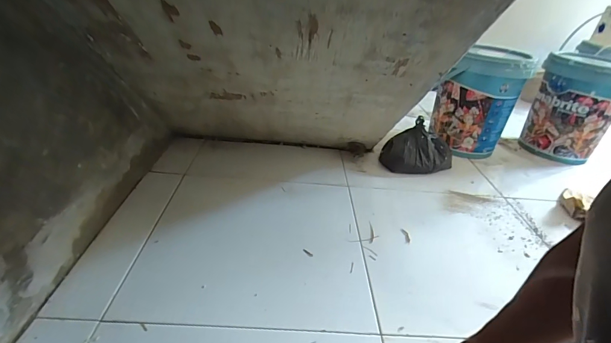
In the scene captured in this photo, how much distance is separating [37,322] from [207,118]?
2.228ft

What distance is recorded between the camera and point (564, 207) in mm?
1047

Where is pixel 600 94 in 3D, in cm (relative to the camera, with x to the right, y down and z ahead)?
(111.8, -29.1, 128.0)

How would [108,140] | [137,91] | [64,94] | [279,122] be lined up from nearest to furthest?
[64,94] → [108,140] → [137,91] → [279,122]

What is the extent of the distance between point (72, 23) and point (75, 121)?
0.596 ft

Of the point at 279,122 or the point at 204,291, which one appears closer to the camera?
the point at 204,291

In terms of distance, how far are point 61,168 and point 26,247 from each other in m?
0.16

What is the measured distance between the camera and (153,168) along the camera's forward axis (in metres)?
1.02

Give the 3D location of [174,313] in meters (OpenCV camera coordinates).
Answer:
(-0.237, 0.258, 0.612)

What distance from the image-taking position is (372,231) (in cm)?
86.9

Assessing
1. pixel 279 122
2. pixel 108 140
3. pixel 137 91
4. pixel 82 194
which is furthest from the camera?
pixel 279 122

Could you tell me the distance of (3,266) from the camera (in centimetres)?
51.8

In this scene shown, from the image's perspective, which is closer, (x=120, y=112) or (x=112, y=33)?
(x=112, y=33)

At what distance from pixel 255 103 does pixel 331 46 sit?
1.128 feet

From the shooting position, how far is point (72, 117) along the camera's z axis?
2.166ft

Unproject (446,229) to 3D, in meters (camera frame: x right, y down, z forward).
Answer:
(0.379, 0.157, 0.910)

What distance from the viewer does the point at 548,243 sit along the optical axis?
2.968ft

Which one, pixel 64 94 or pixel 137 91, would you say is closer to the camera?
pixel 64 94

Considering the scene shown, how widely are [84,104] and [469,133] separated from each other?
4.046 feet

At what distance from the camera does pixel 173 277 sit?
66.7 centimetres

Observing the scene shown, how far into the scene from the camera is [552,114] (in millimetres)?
1380

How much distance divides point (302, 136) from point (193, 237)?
57.4cm

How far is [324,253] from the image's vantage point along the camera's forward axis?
0.79 m
